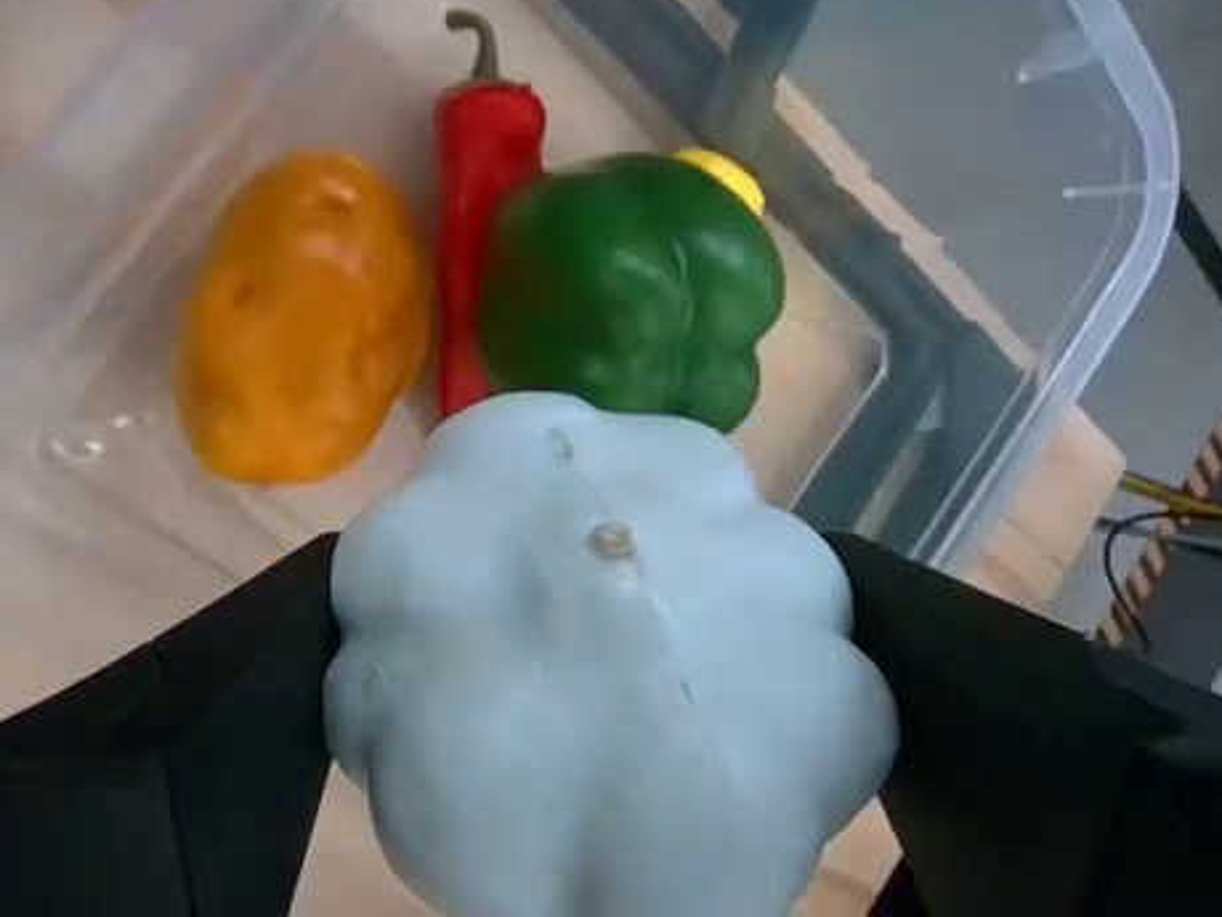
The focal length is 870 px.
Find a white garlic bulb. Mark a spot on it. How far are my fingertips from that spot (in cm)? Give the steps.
Where the fingertips would meet: at (612, 581), depth ~ 10.9 cm
White garlic bulb: at (596, 665), depth ~ 7.6 cm
Ahead = object depth - fingertip depth = 7.6 - 10.9 = -3.3 cm
Right of the fingertips ~ -0.5 cm
Down from the fingertips ~ 0.2 cm
Distance = sqrt(ahead**2 + right**2 + down**2) = sqrt((-3.3)**2 + (-0.5)**2 + 0.2**2) = 3.3 cm
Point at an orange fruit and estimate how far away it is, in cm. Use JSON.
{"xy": [306, 320], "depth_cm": 21.7}
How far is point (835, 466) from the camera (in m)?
0.367
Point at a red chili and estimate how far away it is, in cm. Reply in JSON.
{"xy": [476, 187], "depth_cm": 25.2}
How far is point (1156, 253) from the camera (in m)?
0.201
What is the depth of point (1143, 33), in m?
1.632
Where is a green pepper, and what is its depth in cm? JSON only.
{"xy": [630, 277], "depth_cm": 19.8}
